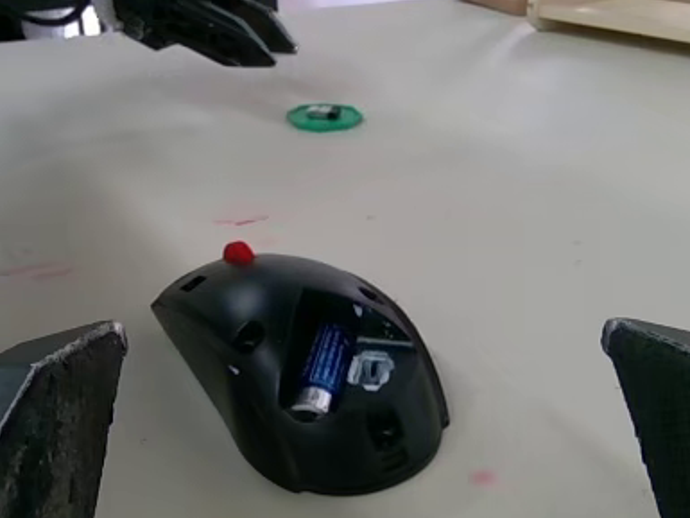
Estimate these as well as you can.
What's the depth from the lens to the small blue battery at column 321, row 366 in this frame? 19.0 centimetres.
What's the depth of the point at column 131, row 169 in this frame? 37.6 centimetres.
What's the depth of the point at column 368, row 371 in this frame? 19.0 centimetres.
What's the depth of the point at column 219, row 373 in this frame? 19.3 centimetres.
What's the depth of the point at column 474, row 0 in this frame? 83.6 centimetres.
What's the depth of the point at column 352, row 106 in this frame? 45.9 centimetres.
